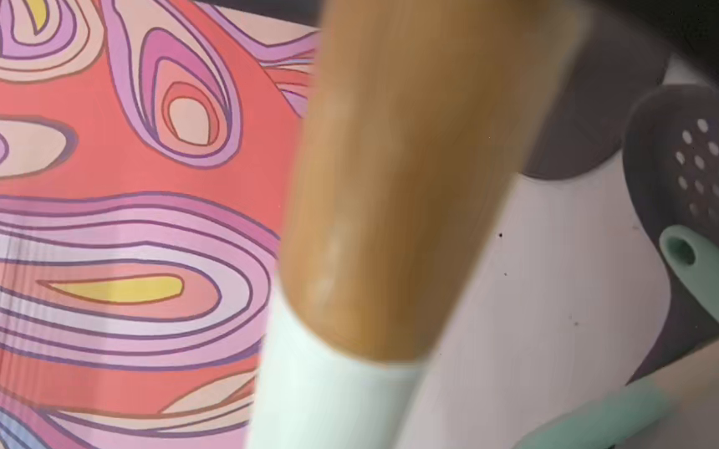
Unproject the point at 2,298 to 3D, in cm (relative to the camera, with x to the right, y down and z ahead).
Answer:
(-35.6, 7.0, 51.0)

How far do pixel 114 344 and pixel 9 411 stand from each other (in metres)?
0.110

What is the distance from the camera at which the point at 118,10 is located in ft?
2.143

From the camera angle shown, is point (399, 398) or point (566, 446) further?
point (566, 446)

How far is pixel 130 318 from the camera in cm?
56.5

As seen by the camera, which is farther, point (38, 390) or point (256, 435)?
point (38, 390)

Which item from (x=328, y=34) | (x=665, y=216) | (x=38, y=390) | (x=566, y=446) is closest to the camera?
(x=328, y=34)

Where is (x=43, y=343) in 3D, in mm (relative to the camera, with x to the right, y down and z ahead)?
(-315, 111, 518)

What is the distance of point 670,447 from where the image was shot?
0.313m

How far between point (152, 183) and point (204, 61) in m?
0.175

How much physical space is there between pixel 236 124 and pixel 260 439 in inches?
26.09

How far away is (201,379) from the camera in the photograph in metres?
0.582

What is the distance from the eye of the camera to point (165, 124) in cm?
64.1

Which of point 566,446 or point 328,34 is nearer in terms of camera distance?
point 328,34

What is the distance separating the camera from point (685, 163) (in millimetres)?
277

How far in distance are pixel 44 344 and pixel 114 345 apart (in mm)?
68

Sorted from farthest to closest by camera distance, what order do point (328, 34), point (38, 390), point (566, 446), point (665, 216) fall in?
point (38, 390) → point (566, 446) → point (665, 216) → point (328, 34)

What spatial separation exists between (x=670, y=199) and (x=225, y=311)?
448 millimetres

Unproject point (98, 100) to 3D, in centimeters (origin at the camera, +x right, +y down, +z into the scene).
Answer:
(-30.9, -13.7, 61.0)

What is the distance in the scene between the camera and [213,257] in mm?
624

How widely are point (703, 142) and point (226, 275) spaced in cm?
47.4

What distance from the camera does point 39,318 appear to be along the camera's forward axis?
1.713 feet

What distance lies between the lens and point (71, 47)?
2.006 ft
